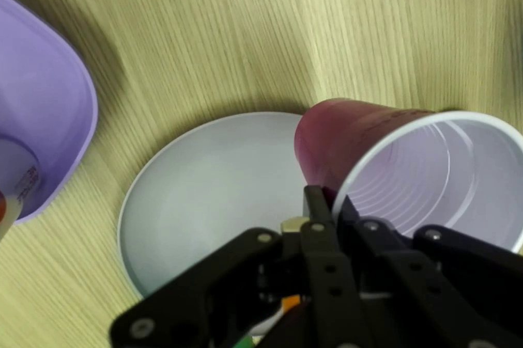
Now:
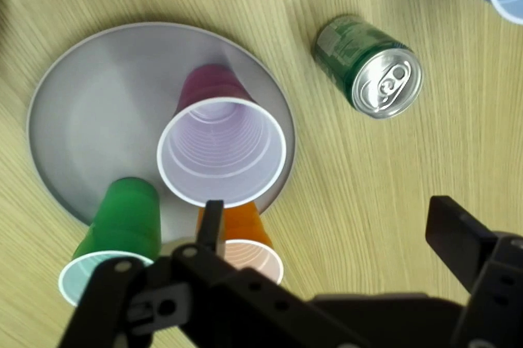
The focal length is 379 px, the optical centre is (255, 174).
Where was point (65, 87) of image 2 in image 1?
[166, 170]
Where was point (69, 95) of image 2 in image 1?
[168, 178]
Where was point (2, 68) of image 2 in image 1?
[107, 151]
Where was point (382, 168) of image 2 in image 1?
hidden
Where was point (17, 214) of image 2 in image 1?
[84, 296]
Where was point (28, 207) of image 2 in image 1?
[97, 289]
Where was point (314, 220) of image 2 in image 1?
hidden
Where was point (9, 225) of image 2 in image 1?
[73, 307]
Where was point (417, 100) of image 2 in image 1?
hidden
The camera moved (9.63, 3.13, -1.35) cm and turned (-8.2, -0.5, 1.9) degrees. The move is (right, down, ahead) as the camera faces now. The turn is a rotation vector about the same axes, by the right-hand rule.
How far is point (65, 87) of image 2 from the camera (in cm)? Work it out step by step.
In image 1: (166, 170)
Lens distortion: small
With the camera's turn undone = (166, 170) rotated by (8.2, 0.5, -1.9) degrees = (168, 118)
Shift in x = 168 − 65 = 103 px
Pixels from centre = 168 − 255 = -87 px
Depth = (focal length × move right − pixels from centre × move ahead) ÷ shift = (379 × 9.63 − (-87) × (-1.35)) ÷ 103 = (3649.77 − 117.45) ÷ 103 = 3532.32 ÷ 103 = 34.3 cm
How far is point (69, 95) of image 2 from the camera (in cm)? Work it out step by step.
In image 1: (168, 178)
Lens distortion: small
With the camera's turn undone = (168, 178) rotated by (8.2, 0.5, -1.9) degrees = (170, 126)
Shift in x = 170 − 69 = 101 px
Pixels from centre = 170 − 255 = -85 px
Depth = (focal length × move right − pixels from centre × move ahead) ÷ shift = (379 × 9.63 − (-85) × (-1.35)) ÷ 101 = (3649.77 − 114.75) ÷ 101 = 3535.02 ÷ 101 = 35.0 cm
